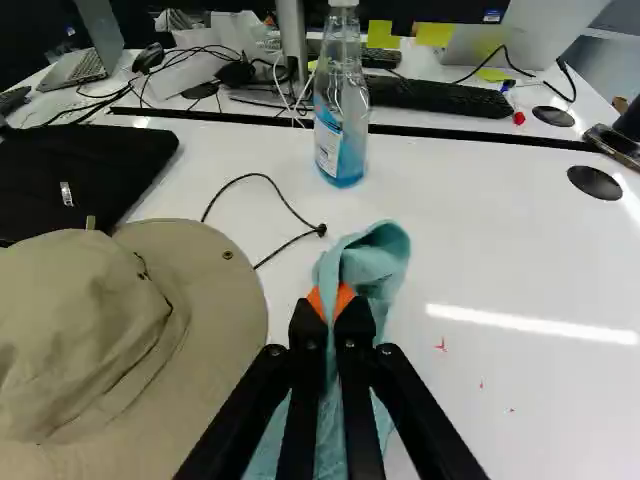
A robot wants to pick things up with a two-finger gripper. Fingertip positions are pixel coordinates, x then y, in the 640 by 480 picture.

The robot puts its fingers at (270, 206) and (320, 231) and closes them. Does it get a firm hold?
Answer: No

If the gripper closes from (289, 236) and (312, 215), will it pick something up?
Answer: Yes

